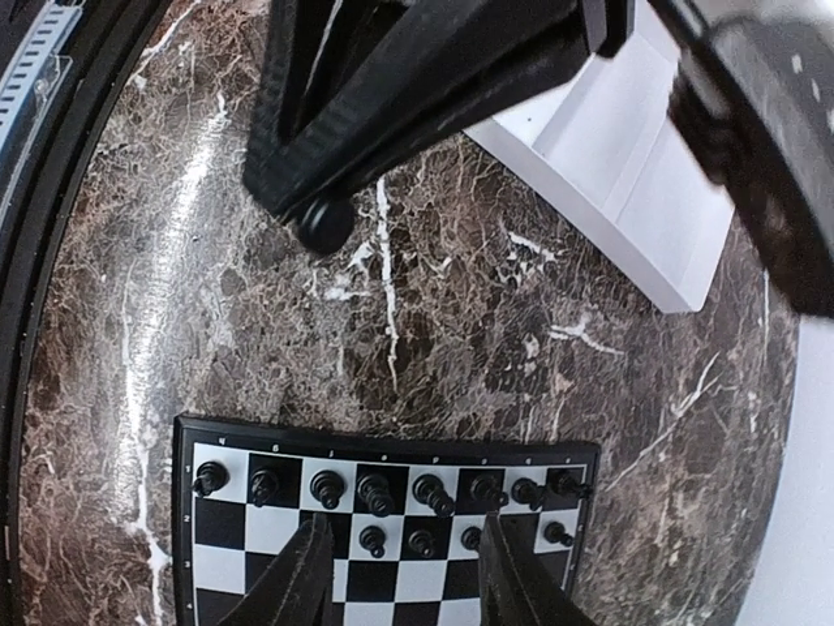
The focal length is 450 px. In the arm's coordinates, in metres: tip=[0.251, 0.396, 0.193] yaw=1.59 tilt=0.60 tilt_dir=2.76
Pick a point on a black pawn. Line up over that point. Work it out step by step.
Black pawn: pixel (430, 492)
Spot straight below the gripper: (334, 429)
Error right in the image ~ 0.053 m
Error up in the image ~ -0.038 m
Image right, in the arm's axes = (cos(yaw), sin(yaw)) = (cos(1.59), sin(1.59)) = (-0.019, 1.000)
Image up, in the arm's axes = (-sin(yaw), cos(yaw)) = (-1.000, -0.019)
Move = error right * image right + error up * image up = 0.053 * (-0.019, 1.000) + (-0.038) * (-1.000, -0.019) = (0.037, 0.054) m
Goal = tip + move = (0.251, 0.396) + (0.037, 0.054) = (0.288, 0.450) m
Distance to move = sqrt(0.037**2 + 0.054**2) = 0.065 m
Lined up before moving (within 0.02 m)? 0.065 >= 0.02, so no
